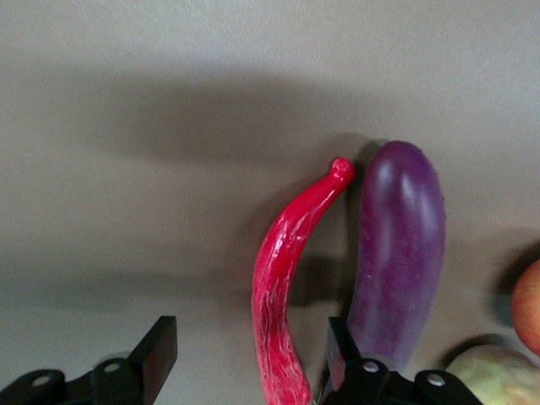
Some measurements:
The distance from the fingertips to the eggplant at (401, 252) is 82 mm.
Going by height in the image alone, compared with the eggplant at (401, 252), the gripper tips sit lower.
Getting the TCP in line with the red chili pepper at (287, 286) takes 18 mm right and 22 mm up.
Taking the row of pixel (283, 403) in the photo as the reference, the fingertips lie above it.
